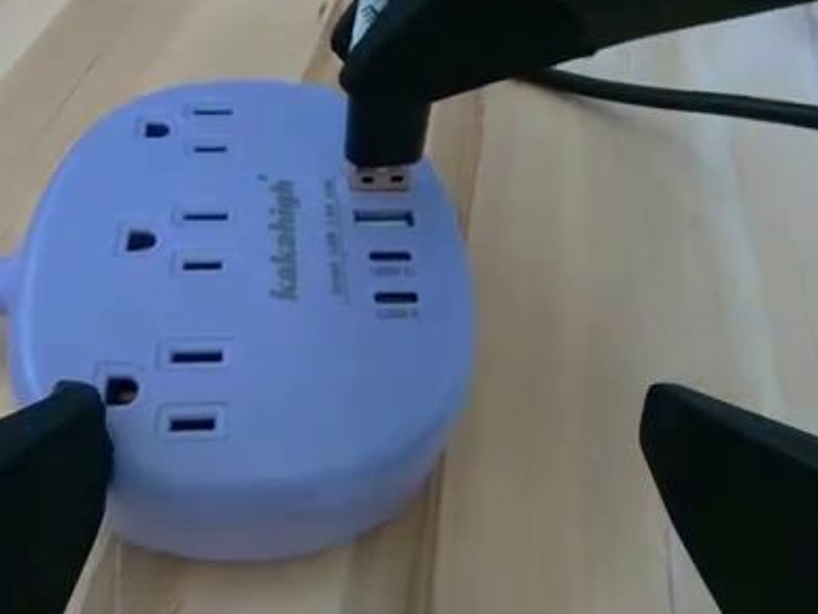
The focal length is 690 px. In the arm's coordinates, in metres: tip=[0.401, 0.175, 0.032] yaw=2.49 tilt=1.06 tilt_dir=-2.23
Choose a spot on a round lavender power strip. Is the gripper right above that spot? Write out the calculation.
Round lavender power strip: pixel (256, 326)
Where the gripper would land: (387, 410)
Gap right in the picture ≈ -0.021 m
Gap up in the picture ≈ 0.014 m
Picture right, in the arm's axes = (cos(yaw), sin(yaw)) = (cos(2.49), sin(2.49)) = (-0.795, 0.606)
Picture up, in the arm's axes = (-sin(yaw), cos(yaw)) = (-0.606, -0.795)
Move = gap right × picture right + gap up × picture up = -0.021 × (-0.795, 0.606) + 0.014 × (-0.606, -0.795) = (0.008, -0.024) m
New position = tip + move = (0.401, 0.175) + (0.008, -0.024) = (0.409, 0.151) m
Length of the move = √(0.008² + (-0.024)²) = 0.025 m
Lined up (within 0.02 m)? 0.025 ≥ 0.02, so no
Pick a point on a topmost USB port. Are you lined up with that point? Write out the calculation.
Topmost USB port: pixel (381, 219)
Where the gripper would land: (387, 410)
Gap right in the picture ≈ 0.002 m
Gap up in the picture ≈ 0.040 m
Picture right, in the arm's axes = (cos(yaw), sin(yaw)) = (cos(2.49), sin(2.49)) = (-0.795, 0.606)
Picture up, in the arm's axes = (-sin(yaw), cos(yaw)) = (-0.606, -0.795)
Move = gap right × picture right + gap up × picture up = 0.002 × (-0.795, 0.606) + 0.040 × (-0.606, -0.795) = (-0.026, -0.031) m
New position = tip + move = (0.401, 0.175) + (-0.026, -0.031) = (0.375, 0.144) m
Length of the move = √((-0.026)² + (-0.031)²) = 0.040 m
Lined up (within 0.02 m)? 0.040 ≥ 0.02, so no
